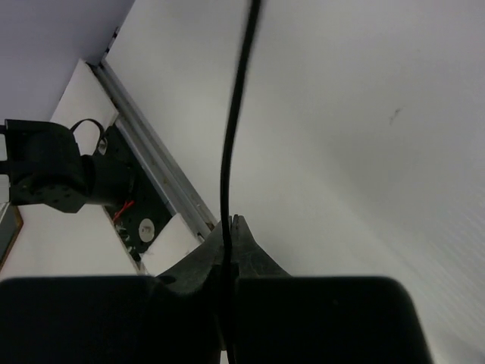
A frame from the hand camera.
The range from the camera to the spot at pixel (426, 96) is 0.219 m.
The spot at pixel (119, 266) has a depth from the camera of 0.419 m.
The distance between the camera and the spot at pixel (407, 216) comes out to 0.219 m.
